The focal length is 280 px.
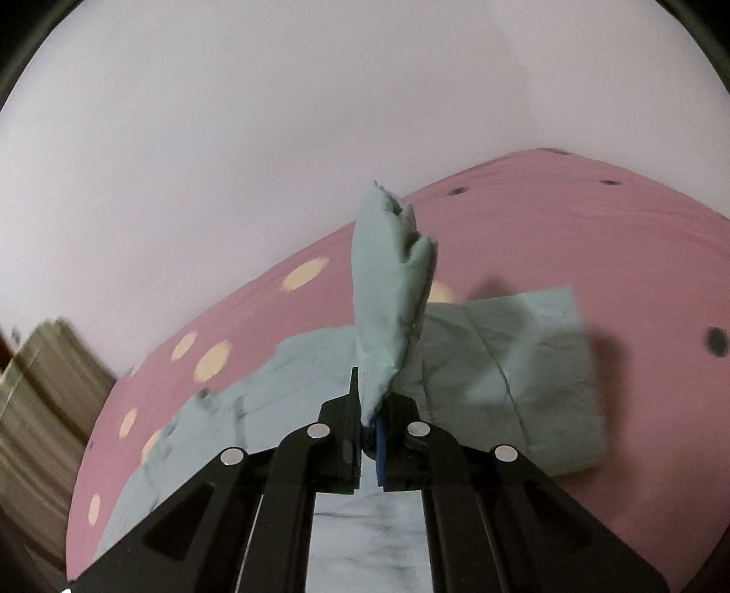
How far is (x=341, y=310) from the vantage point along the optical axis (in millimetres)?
405

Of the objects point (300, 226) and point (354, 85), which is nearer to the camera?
point (354, 85)

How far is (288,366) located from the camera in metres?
0.34

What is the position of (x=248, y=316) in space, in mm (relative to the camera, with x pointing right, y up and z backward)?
(-253, -34, -540)

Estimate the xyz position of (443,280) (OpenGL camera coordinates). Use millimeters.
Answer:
(98, 27, -352)

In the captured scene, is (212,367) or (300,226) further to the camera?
(300,226)

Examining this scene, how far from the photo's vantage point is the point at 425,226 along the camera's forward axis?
1.576 feet

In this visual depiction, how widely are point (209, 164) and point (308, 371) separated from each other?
1.856 ft

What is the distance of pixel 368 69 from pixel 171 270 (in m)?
0.75

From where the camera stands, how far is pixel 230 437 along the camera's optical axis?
0.28m

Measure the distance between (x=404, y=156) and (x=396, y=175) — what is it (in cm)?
5.4

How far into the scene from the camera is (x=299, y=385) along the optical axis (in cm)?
30.0

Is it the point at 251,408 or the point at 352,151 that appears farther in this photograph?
the point at 352,151

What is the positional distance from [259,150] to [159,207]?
322 mm

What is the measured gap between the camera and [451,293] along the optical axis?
326mm

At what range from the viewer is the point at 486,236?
14.91 inches

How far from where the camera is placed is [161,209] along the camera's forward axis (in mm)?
551
